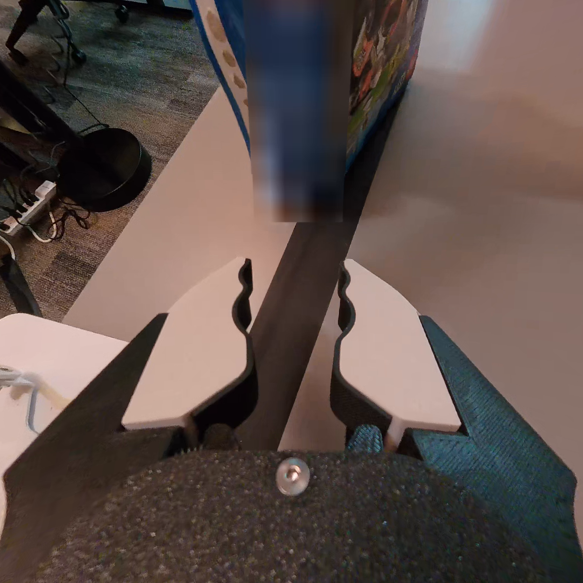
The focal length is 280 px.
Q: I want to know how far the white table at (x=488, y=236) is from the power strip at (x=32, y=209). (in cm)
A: 151.5 centimetres.
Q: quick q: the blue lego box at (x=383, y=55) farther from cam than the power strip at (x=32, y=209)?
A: Nope.
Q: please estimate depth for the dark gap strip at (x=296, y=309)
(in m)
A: 0.210 metres.
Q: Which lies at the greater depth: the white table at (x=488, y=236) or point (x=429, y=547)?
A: The white table at (x=488, y=236).
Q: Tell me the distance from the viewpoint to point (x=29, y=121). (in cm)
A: 127.5 centimetres.
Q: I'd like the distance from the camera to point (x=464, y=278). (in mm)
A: 201 millimetres.
